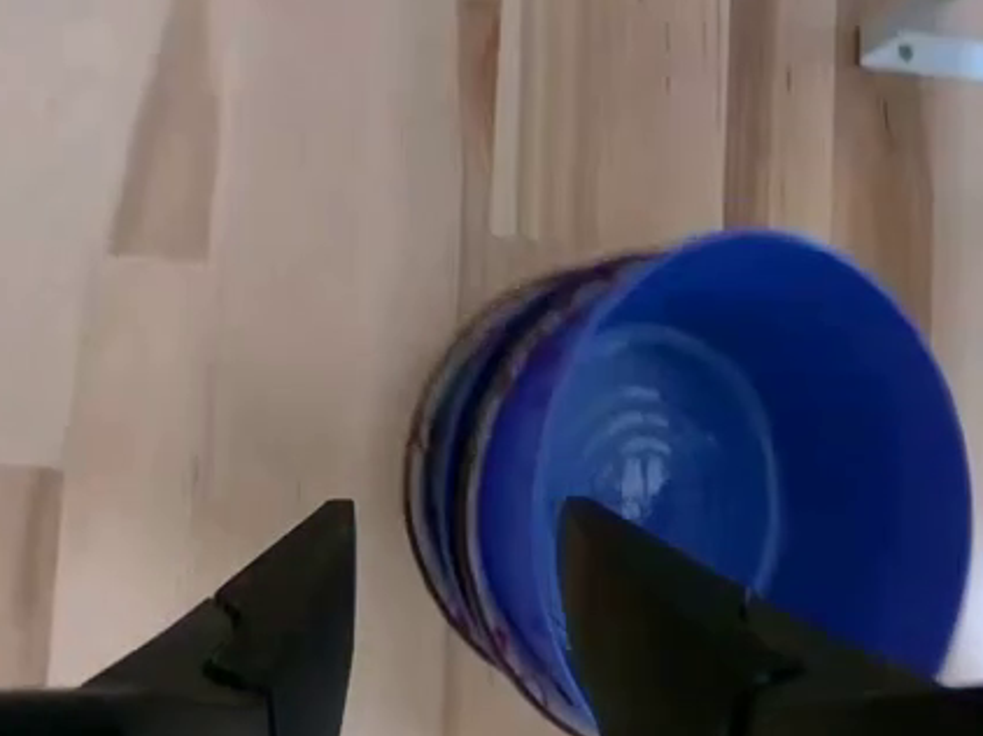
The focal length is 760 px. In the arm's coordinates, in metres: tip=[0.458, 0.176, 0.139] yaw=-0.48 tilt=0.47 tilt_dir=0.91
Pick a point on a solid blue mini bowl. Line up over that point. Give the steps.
Solid blue mini bowl: pixel (730, 401)
Spot straight below the gripper: (384, 497)
Offset right in the picture ≈ 0.091 m
Offset up in the picture ≈ 0.028 m
Picture right, in the arm's axes = (cos(yaw), sin(yaw)) = (cos(-0.48), sin(-0.48)) = (0.887, -0.462)
Picture up, in the arm's axes = (-sin(yaw), cos(yaw)) = (0.462, 0.887)
Move = offset right × picture right + offset up × picture up = 0.091 × (0.887, -0.462) + 0.028 × (0.462, 0.887) = (0.094, -0.017) m
Target = tip + move = (0.458, 0.176) + (0.094, -0.017) = (0.552, 0.159) m
Distance to move = √(0.094² + (-0.017)²) = 0.096 m
Lined up before the move (within 0.02 m)? 0.096 ≥ 0.02, so no
